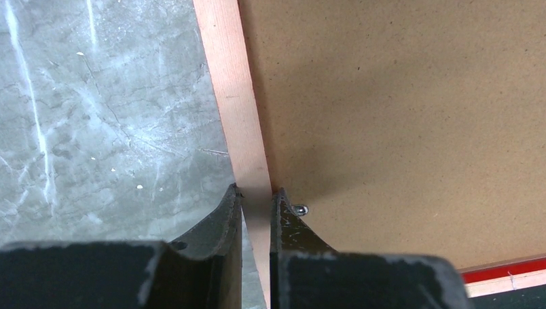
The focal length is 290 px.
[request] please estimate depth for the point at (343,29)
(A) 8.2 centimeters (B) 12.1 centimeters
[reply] B
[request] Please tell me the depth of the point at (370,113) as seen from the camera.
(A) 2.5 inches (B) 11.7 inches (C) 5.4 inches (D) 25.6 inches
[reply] C
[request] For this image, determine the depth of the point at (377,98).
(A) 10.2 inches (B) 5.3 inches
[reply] B
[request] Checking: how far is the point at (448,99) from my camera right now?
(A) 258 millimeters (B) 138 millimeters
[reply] B
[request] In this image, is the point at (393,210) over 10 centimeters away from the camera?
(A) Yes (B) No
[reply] A
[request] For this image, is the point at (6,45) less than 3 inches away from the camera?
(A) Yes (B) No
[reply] B
